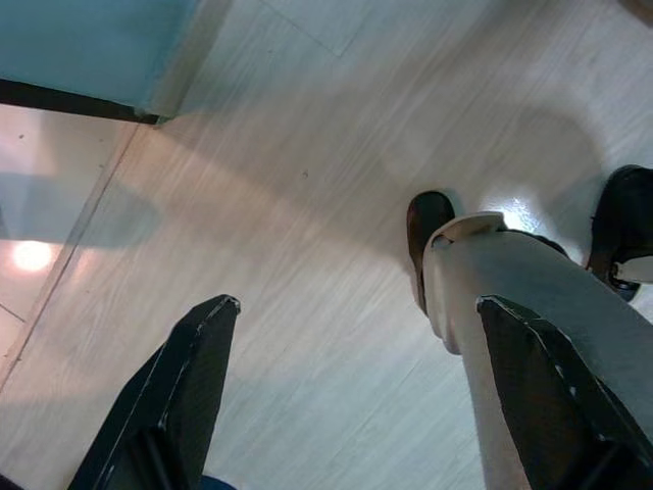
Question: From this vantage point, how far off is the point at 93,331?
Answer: About 0.732 metres

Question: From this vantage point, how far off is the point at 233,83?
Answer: About 0.612 metres

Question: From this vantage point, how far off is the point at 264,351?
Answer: About 0.699 metres

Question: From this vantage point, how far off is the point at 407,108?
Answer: About 0.593 metres

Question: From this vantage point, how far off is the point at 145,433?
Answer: About 0.065 metres

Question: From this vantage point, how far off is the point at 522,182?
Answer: About 0.602 metres

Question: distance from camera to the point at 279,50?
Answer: About 0.597 metres

